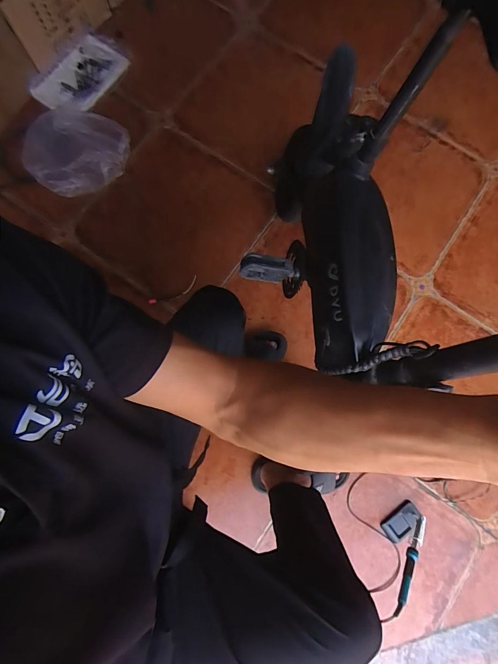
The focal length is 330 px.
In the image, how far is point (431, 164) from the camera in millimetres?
1102

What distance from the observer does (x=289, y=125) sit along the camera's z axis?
1.081 m

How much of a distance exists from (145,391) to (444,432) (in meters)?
0.220

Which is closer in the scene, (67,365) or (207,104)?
(67,365)

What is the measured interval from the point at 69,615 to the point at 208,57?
1453mm

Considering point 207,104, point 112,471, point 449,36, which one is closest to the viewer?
point 112,471

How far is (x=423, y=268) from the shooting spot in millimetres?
1024

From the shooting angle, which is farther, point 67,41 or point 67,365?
point 67,41

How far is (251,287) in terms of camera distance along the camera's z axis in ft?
3.230

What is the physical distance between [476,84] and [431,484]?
50.57 inches

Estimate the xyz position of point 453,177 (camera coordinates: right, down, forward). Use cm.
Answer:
(66.7, -50.2, 108.8)

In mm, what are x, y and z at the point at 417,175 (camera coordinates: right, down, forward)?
(547, -509, 1085)

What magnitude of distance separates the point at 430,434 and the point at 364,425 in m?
0.041

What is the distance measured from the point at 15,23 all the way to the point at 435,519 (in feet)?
5.882

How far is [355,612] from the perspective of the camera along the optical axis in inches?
18.13

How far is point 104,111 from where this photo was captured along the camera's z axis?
1.062 metres

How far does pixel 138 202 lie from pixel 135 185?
0.173ft

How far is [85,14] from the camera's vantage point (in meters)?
1.055

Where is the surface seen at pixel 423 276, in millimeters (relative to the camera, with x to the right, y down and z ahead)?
(533, -171, 1022)

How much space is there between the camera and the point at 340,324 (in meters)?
0.553

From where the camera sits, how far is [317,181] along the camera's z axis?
750mm

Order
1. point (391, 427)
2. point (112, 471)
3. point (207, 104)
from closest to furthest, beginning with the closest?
point (391, 427) < point (112, 471) < point (207, 104)
